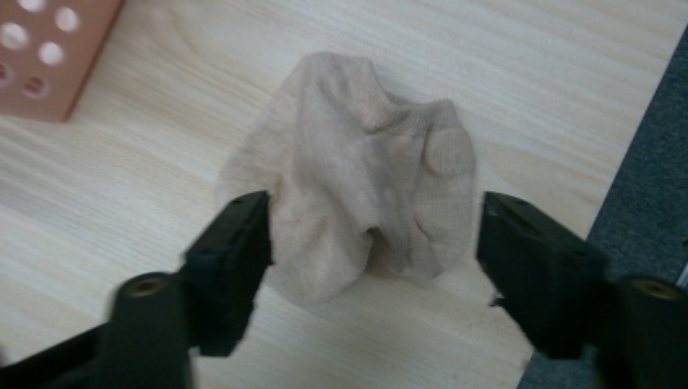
The straight-line distance between the beige sock @ [365, 174] and the light wooden table @ [502, 73] is 0.081 m.
As far as I can tell, the beige sock @ [365, 174] is 0.130 m from the camera.
The real-world distance between the surface at [138, 208] and the surface at [103, 299] is approximately 0.046 m.
The light wooden table @ [502, 73] is at a depth of 0.155 m.
